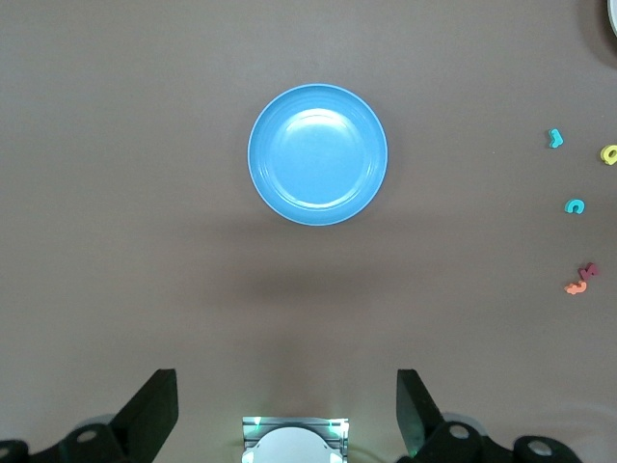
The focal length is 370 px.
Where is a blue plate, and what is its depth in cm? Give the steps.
Location: (318, 147)
Endpoints: (317, 84), (317, 225)
Size in pixels = 225 - 84 = 141 px
Real size ≈ 19.6 cm
Depth = focal length * real size / size in pixels = 370 * 19.6 / 141 = 51.4 cm
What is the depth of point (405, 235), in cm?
58.1
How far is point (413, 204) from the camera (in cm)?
56.7
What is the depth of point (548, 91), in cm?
52.2
